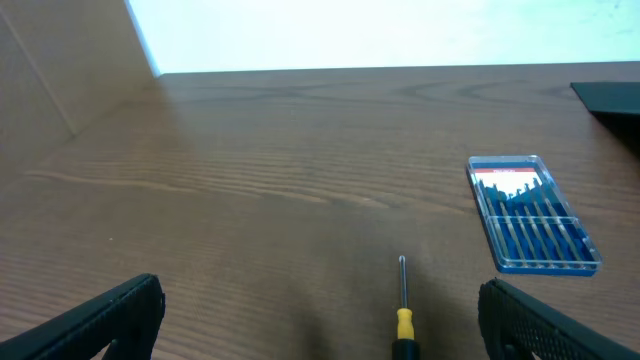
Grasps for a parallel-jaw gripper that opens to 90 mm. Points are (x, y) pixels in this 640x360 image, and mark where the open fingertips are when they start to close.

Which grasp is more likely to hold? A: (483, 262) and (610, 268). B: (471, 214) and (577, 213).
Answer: B

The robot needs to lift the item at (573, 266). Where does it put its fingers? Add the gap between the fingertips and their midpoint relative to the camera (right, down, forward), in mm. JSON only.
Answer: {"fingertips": [[468, 206], [573, 207]], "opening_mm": 90, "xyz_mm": [182, 25, 298]}

